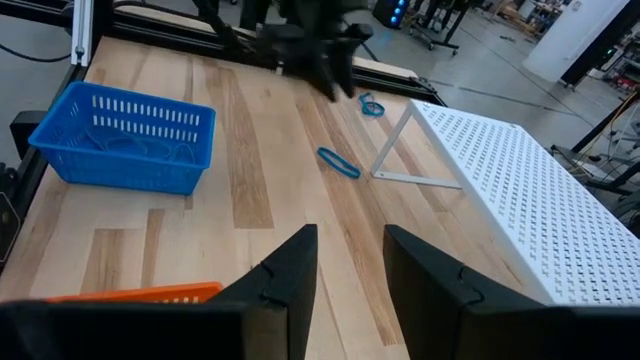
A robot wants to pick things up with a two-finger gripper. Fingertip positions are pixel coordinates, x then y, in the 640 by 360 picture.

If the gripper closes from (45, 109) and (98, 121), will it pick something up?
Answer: Yes

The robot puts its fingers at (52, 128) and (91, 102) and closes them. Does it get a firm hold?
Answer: No

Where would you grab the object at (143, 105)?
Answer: [[190, 151], [225, 159]]

